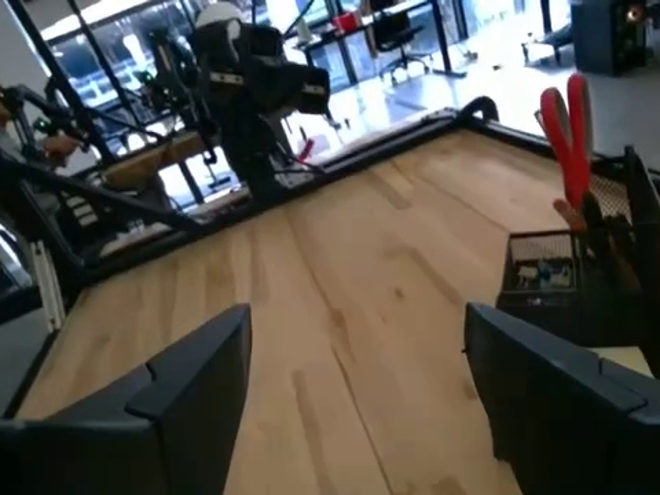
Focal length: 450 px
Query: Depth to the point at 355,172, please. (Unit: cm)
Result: It's roughly 79.5 centimetres from the lens.
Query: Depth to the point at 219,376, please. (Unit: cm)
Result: It's roughly 7.7 centimetres from the lens.
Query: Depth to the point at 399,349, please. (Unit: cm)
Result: It's roughly 38.1 centimetres from the lens.
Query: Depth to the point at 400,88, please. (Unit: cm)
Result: It's roughly 439.5 centimetres from the lens.
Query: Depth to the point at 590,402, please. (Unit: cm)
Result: It's roughly 6.6 centimetres from the lens.
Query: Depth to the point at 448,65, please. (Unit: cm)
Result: It's roughly 436.9 centimetres from the lens.
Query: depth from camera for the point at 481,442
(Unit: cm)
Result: Depth: 28.6 centimetres.
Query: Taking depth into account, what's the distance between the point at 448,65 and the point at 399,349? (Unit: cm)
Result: approx 453.6 centimetres
